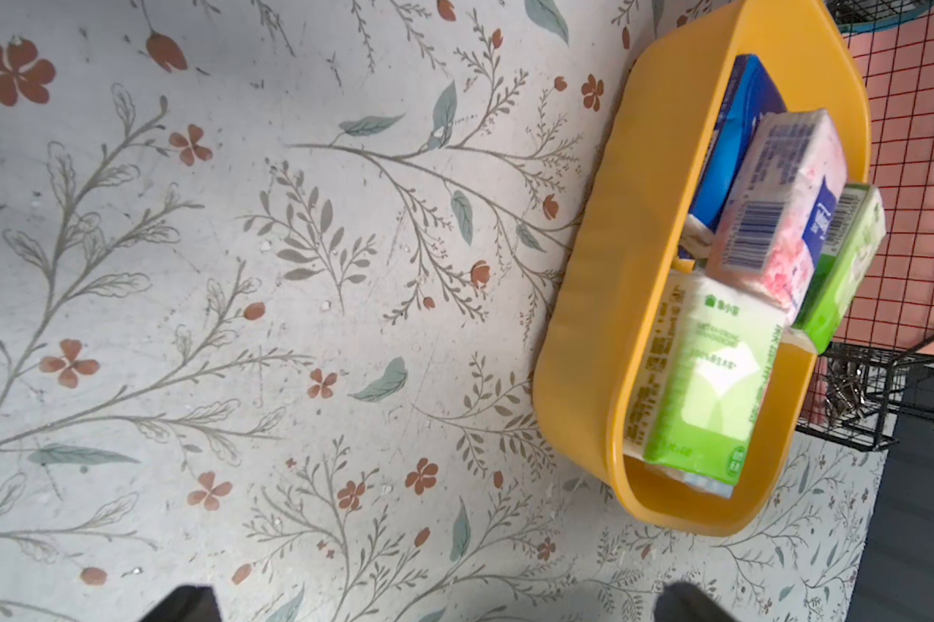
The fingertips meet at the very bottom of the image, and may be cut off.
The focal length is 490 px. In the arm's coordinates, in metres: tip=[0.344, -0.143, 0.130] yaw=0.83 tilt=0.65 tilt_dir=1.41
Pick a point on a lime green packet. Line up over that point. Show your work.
Lime green packet: pixel (700, 387)
Where the gripper would land: (269, 435)
Offset right in the image ≈ 0.139 m
Offset up in the image ≈ 0.016 m
Image right, in the arm's axes = (cos(yaw), sin(yaw)) = (cos(0.83), sin(0.83)) = (0.675, 0.738)
Image up, in the arm's axes = (-sin(yaw), cos(yaw)) = (-0.738, 0.675)
Move = offset right * image right + offset up * image up = 0.139 * (0.675, 0.738) + 0.016 * (-0.738, 0.675) = (0.082, 0.113) m
New position = tip + move = (0.344, -0.143) + (0.082, 0.113) = (0.426, -0.030) m
Length of the move = sqrt(0.082^2 + 0.113^2) = 0.140 m
Already lined up (within 0.02 m)? 0.140 >= 0.02, so no
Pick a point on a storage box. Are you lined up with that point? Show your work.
Storage box: pixel (601, 272)
Where the gripper would land: (269, 435)
Offset right in the image ≈ 0.142 m
Offset up in the image ≈ 0.057 m
Image right, in the arm's axes = (cos(yaw), sin(yaw)) = (cos(0.83), sin(0.83)) = (0.675, 0.738)
Image up, in the arm's axes = (-sin(yaw), cos(yaw)) = (-0.738, 0.675)
Move = offset right * image right + offset up * image up = 0.142 * (0.675, 0.738) + 0.057 * (-0.738, 0.675) = (0.054, 0.143) m
New position = tip + move = (0.344, -0.143) + (0.054, 0.143) = (0.398, 0.000) m
Length of the move = sqrt(0.054^2 + 0.143^2) = 0.153 m
Lined up (within 0.02 m)? 0.153 >= 0.02, so no
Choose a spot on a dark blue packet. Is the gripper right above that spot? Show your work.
Dark blue packet: pixel (737, 128)
Where the gripper would land: (269, 435)
Offset right in the image ≈ 0.189 m
Offset up in the image ≈ 0.116 m
Image right, in the arm's axes = (cos(yaw), sin(yaw)) = (cos(0.83), sin(0.83)) = (0.675, 0.738)
Image up, in the arm's axes = (-sin(yaw), cos(yaw)) = (-0.738, 0.675)
Move = offset right * image right + offset up * image up = 0.189 * (0.675, 0.738) + 0.116 * (-0.738, 0.675) = (0.042, 0.218) m
New position = tip + move = (0.344, -0.143) + (0.042, 0.218) = (0.386, 0.075) m
Length of the move = sqrt(0.042^2 + 0.218^2) = 0.222 m
Lined up (within 0.02 m)? 0.222 >= 0.02, so no
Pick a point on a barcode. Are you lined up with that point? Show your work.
Barcode: pixel (771, 213)
Where the gripper would land: (269, 435)
Offset right in the image ≈ 0.184 m
Offset up in the image ≈ 0.080 m
Image right, in the arm's axes = (cos(yaw), sin(yaw)) = (cos(0.83), sin(0.83)) = (0.675, 0.738)
Image up, in the arm's axes = (-sin(yaw), cos(yaw)) = (-0.738, 0.675)
Move = offset right * image right + offset up * image up = 0.184 * (0.675, 0.738) + 0.080 * (-0.738, 0.675) = (0.065, 0.190) m
New position = tip + move = (0.344, -0.143) + (0.065, 0.190) = (0.409, 0.047) m
Length of the move = sqrt(0.065^2 + 0.190^2) = 0.201 m
Lined up (within 0.02 m)? 0.201 >= 0.02, so no
